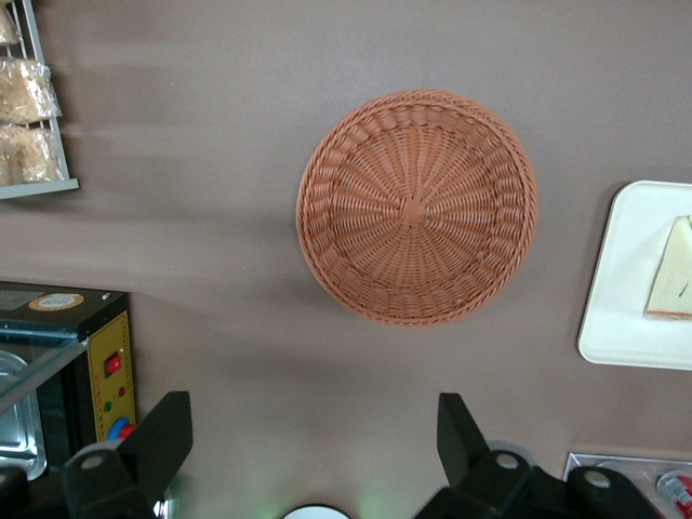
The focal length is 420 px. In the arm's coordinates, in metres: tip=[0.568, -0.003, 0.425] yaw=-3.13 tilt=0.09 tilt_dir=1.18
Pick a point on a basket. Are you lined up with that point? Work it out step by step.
Basket: pixel (416, 207)
Spot straight below the gripper: (349, 227)
Error right in the picture ≈ 0.088 m
Error up in the picture ≈ 0.027 m
Picture right, in the arm's axes = (cos(yaw), sin(yaw)) = (cos(-3.13), sin(-3.13)) = (-1.000, -0.012)
Picture up, in the arm's axes = (-sin(yaw), cos(yaw)) = (0.012, -1.000)
Move = error right × picture right + error up × picture up = 0.088 × (-1.000, -0.012) + 0.027 × (0.012, -1.000) = (-0.088, -0.028) m
Target = tip + move = (0.568, -0.003) + (-0.088, -0.028) = (0.480, -0.031) m
Length of the move = √((-0.088)² + (-0.028)²) = 0.092 m
Lined up (within 0.02 m)? 0.092 ≥ 0.02, so no
